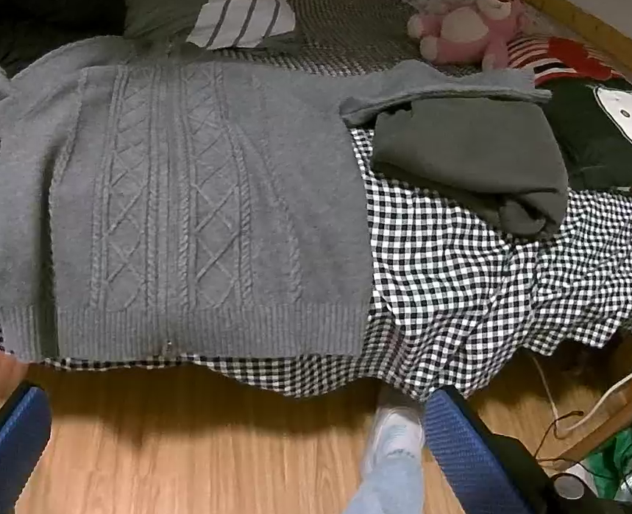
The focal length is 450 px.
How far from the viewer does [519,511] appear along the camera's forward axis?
0.076 meters

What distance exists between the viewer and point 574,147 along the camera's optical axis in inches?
28.15

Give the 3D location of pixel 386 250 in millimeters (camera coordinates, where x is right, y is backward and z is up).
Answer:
(92, -580, 9)

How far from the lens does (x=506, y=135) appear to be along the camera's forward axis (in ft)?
1.855

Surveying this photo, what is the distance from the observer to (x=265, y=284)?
519 mm

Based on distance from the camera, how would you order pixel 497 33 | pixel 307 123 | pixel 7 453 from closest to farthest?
1. pixel 7 453
2. pixel 307 123
3. pixel 497 33

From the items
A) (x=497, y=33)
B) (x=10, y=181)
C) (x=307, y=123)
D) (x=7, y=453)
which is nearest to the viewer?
(x=7, y=453)

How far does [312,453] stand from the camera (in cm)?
81.8

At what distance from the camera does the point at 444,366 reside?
2.112 ft

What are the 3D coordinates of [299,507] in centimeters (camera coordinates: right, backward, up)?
(-1.4, -73.5, -45.5)

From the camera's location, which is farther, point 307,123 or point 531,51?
point 531,51

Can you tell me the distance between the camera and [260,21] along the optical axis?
2.738ft

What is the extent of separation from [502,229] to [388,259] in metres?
0.185

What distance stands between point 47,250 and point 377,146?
0.441 metres

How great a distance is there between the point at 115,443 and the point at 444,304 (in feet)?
2.122

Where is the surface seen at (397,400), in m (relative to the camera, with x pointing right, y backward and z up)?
(0.166, -0.841, -0.275)

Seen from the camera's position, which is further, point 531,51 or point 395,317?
point 531,51

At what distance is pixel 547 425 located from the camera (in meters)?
0.955

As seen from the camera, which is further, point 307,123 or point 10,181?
point 307,123

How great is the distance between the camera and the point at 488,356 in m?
0.645

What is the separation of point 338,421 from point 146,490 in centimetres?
40.5

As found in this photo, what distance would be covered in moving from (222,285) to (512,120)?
1.479ft

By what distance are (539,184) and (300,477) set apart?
0.643 metres
